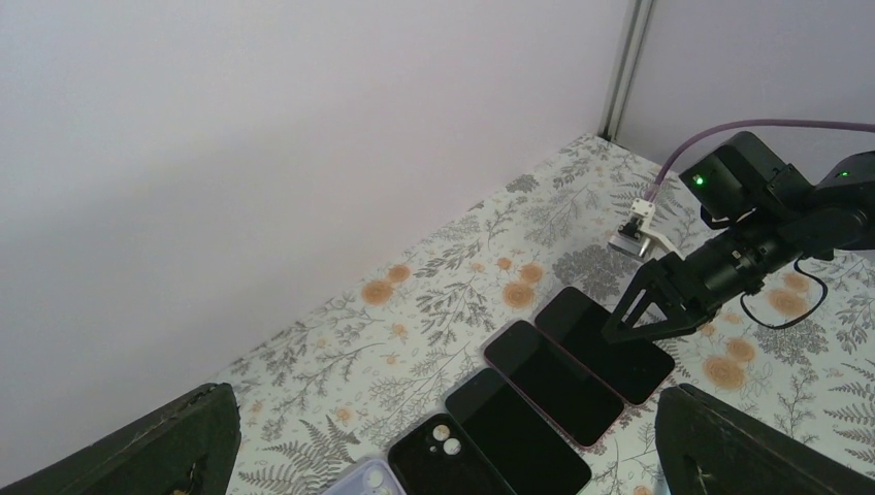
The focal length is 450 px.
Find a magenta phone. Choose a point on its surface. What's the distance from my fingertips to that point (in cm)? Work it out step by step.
Where the fingertips would meet: at (447, 407), depth ≈ 9.5 cm
Magenta phone: at (573, 397), depth ≈ 46.3 cm
Ahead = object depth - fingertip depth = 46.3 - 9.5 = 36.8 cm
Right of the fingertips ≈ 13.7 cm
Down from the fingertips ≈ 12.3 cm
Distance = sqrt(ahead^2 + right^2 + down^2) = sqrt(36.8^2 + 13.7^2 + 12.3^2) = 41.1 cm
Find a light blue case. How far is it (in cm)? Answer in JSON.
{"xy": [375, 476], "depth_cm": 42.4}
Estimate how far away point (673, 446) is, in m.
0.087
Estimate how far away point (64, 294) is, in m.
0.352
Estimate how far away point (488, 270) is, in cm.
59.8
